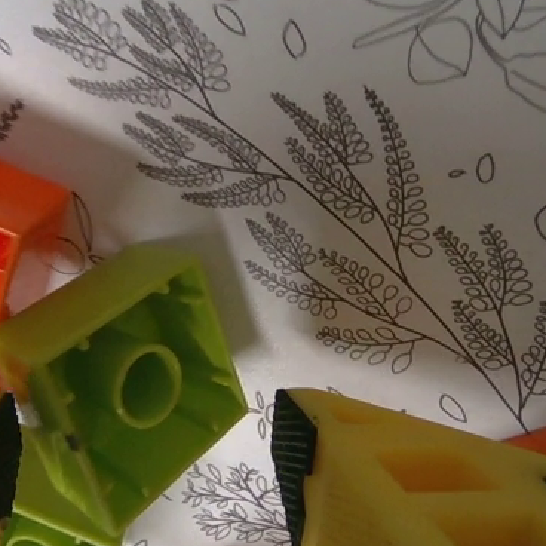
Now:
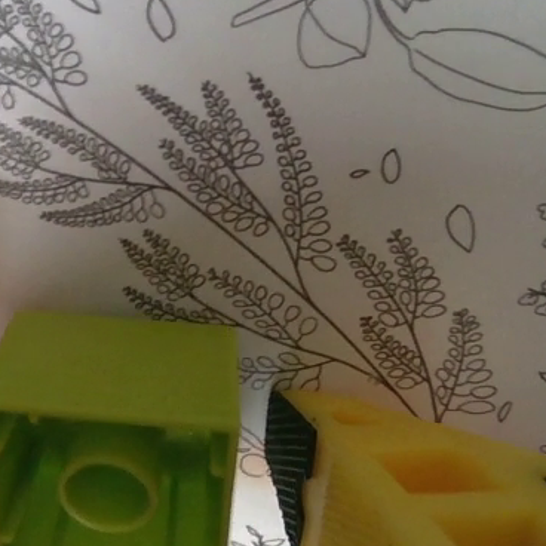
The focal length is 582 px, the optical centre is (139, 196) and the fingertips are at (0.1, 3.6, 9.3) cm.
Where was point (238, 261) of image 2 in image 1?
[345, 243]
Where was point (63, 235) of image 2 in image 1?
[198, 213]
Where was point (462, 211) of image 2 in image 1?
out of view
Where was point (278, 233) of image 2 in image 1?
[382, 221]
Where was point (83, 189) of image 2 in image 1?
[219, 175]
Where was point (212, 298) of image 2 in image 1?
[321, 275]
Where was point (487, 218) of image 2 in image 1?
out of view
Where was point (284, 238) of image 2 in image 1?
[387, 225]
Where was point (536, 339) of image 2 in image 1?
out of view
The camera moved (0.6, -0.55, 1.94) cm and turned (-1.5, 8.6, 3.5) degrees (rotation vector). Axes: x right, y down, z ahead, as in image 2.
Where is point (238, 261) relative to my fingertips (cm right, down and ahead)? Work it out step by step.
Same point in image 1: (345, 243)
Lens distortion: small
Corrected for the turn = (345, 243) rotated by (1.5, -8.6, -3.5) degrees = (253, 217)
Parallax in y = 217 - 261 = -44 px
Pixels from centre = 217 - 196 = 21 px
Depth = (focal length * move down - pixels from centre * move ahead) / parallax = (582 * (-0.55) - 21 * 1.94) / (-44) = (-320.1 - 40.74) / (-44) = -360.84 / (-44) = 8.2 cm
Right of the camera = (x - centre x) * depth / focal length = (238 - 139) * 8.2 / 582 = 1.4 cm
Down from the camera = (y - centre y) * depth / focal length = (261 - 196) * 8.2 / 582 = 0.9 cm
From the fingertips = (right, down, depth) - fingertips = (1.4, 0.9, 8.2) - (0.1, 3.6, 9.3) = (1.3, -2.7, -1.1) cm
Is that point where the fingertips would close? no
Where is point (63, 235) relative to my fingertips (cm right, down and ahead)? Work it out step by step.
Same point in image 1: (198, 213)
Lens distortion: small
Corrected for the turn = (198, 213) rotated by (1.5, -8.6, -3.5) degrees = (111, 197)
Parallax in x = 111 - 63 = 48 px
Pixels from centre = 111 - 139 = -28 px
Depth = (focal length * move right - pixels from centre * move ahead) / parallax = (582 * 0.6 - (-28) * 1.94) / 48 = (349.2 - (-54.32)) / 48 = 403.52 / 48 = 8.4 cm
Right of the camera = (x - centre x) * depth / focal length = (63 - 139) * 8.4 / 582 = -1.1 cm
Down from the camera = (y - centre y) * depth / focal length = (235 - 196) * 8.4 / 582 = 0.6 cm
From the fingertips = (right, down, depth) - fingertips = (-1.1, 0.6, 8.4) - (0.1, 3.6, 9.3) = (-1.2, -3.0, -0.9) cm
Is that point where the fingertips would close? no
